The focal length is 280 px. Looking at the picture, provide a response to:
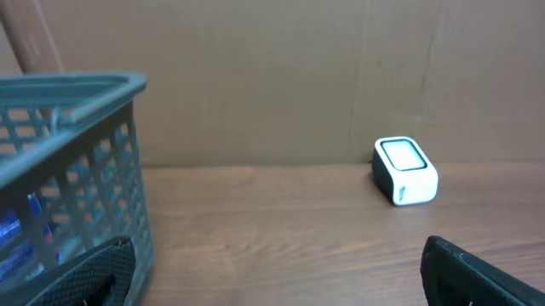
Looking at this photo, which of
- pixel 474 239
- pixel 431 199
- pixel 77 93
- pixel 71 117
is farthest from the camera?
pixel 431 199

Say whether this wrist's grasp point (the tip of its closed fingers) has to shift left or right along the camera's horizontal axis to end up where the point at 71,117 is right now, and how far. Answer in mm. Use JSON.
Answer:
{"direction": "left", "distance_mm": 139}

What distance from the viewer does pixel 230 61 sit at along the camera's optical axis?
0.582 metres

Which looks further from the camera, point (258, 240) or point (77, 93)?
point (258, 240)

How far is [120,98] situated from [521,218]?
25.43 inches

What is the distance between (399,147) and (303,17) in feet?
1.057

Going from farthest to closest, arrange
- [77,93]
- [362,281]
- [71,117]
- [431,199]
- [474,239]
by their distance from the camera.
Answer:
[431,199] > [474,239] > [362,281] > [77,93] > [71,117]

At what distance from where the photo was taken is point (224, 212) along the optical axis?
526mm

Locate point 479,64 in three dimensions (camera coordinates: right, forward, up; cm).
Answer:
(42.5, 56.6, 18.6)

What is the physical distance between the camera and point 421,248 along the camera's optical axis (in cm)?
42.9

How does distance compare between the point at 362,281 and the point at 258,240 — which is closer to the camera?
the point at 362,281

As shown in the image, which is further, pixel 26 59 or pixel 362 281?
pixel 26 59

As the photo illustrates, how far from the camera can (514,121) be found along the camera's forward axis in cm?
62.1

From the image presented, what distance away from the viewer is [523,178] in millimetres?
594

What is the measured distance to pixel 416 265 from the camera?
0.084 m

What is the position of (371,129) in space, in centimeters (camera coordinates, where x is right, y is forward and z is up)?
(22.8, 64.1, 5.6)

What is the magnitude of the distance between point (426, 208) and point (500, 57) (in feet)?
1.153

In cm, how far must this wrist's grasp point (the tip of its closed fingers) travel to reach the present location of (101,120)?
21.5

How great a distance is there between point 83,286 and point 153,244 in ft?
1.452

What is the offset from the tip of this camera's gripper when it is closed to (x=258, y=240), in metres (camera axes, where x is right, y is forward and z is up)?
(-0.024, 0.363, -0.111)

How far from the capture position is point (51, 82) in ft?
1.088

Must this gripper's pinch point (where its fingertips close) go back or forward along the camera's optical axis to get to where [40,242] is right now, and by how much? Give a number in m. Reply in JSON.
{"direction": "forward", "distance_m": 0.085}

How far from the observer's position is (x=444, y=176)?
1.995 ft

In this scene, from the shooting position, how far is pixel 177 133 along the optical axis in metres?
0.661

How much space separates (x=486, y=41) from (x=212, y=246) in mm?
653

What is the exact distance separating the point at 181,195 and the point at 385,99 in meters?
0.486

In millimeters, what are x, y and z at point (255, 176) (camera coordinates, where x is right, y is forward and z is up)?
(-42, 637, -52)
